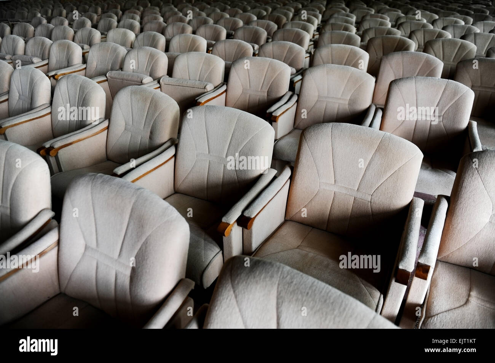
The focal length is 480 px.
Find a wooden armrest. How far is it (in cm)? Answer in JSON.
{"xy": [58, 148], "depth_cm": 250.5}
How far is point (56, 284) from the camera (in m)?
1.787
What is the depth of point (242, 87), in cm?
321.7
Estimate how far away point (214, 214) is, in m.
2.197
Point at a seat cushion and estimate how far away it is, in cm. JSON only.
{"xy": [325, 260], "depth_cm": 190.7}
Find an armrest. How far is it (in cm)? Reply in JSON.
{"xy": [425, 263], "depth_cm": 162.3}
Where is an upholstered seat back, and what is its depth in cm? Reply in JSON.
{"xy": [119, 248], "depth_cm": 162.3}
